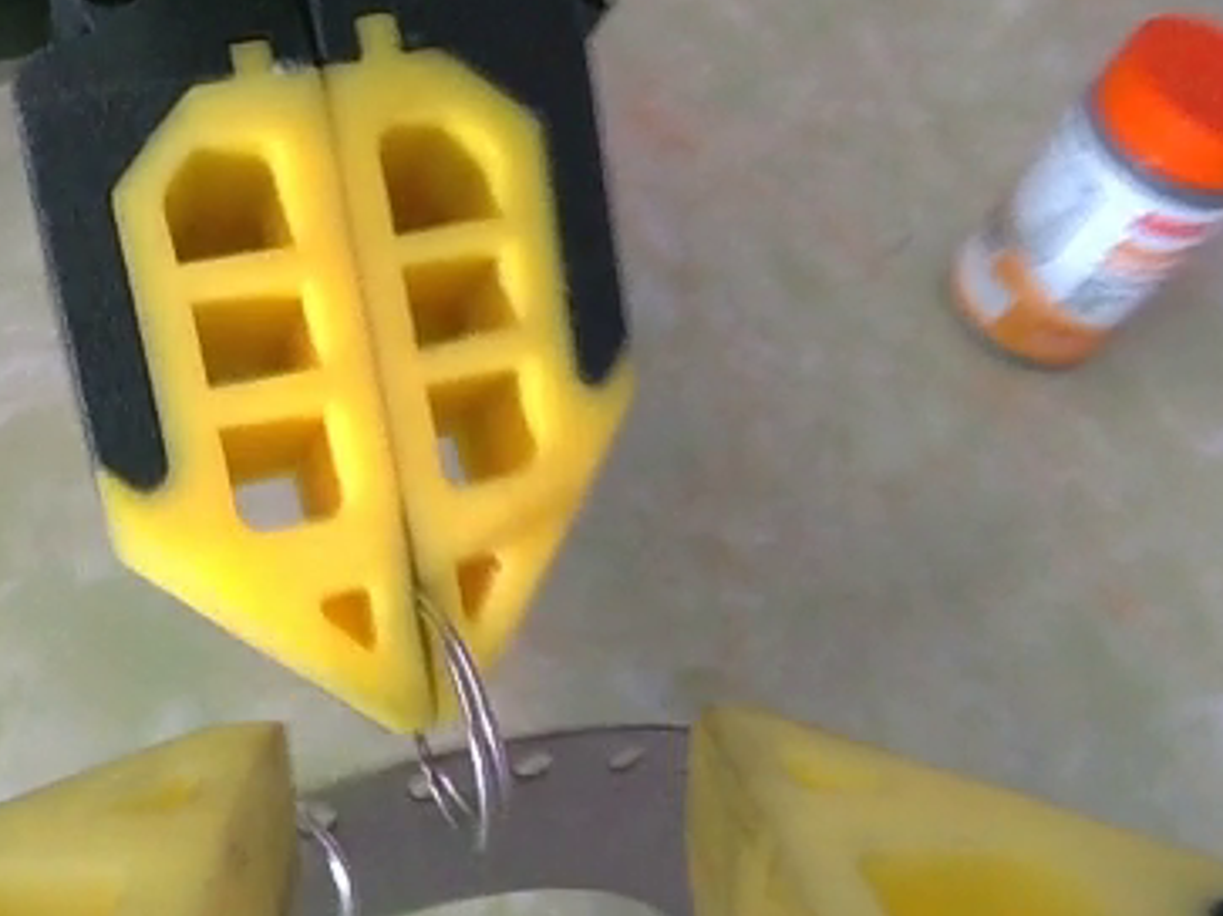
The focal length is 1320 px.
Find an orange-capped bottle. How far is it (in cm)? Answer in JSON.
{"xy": [1187, 112], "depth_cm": 34.4}
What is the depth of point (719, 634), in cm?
34.6
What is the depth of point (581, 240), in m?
0.123
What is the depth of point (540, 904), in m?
0.297
